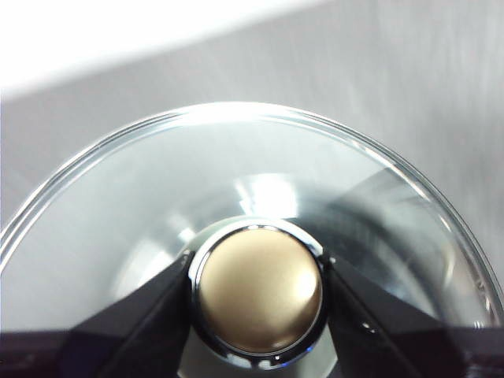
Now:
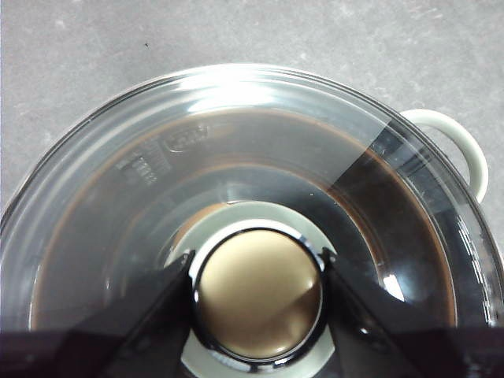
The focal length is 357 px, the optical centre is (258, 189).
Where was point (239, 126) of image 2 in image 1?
hidden
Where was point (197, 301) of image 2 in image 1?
moved
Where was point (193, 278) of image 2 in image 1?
moved
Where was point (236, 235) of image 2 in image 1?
moved
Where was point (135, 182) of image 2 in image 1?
hidden
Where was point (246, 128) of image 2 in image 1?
hidden
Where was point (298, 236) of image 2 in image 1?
moved
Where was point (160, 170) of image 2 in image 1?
hidden
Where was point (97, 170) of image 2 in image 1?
hidden
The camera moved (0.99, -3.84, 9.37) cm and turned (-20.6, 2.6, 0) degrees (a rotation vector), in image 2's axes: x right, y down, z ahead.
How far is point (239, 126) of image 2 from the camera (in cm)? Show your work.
In image 1: hidden, so can't triangulate
Estimated depth ≈ 19.5 cm
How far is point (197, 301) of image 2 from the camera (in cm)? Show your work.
In image 1: it moved, so can't triangulate
Estimated depth ≈ 11.0 cm
